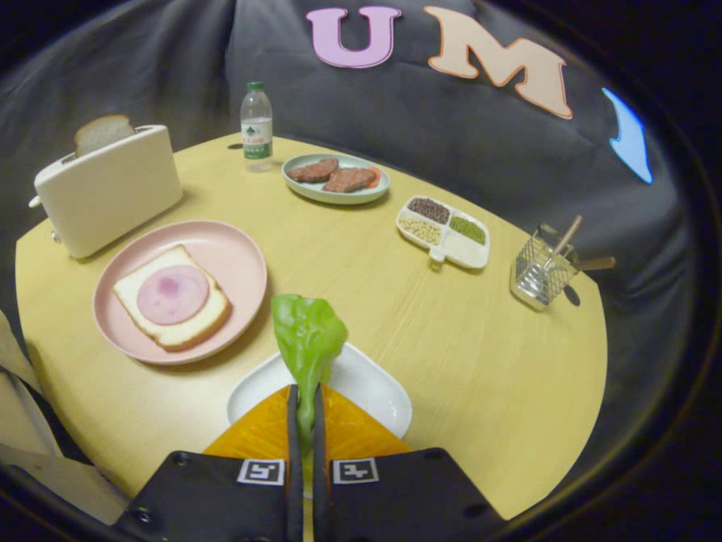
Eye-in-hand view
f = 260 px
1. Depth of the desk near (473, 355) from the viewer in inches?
11 inches
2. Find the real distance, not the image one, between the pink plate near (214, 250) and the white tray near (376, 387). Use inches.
10 inches
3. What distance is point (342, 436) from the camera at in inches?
3 inches
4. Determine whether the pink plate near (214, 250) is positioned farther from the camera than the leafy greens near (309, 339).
yep
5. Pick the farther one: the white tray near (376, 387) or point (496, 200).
point (496, 200)
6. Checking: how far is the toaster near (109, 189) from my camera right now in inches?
9 inches
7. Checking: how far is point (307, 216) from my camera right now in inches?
16 inches
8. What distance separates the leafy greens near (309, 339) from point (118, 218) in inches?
15 inches
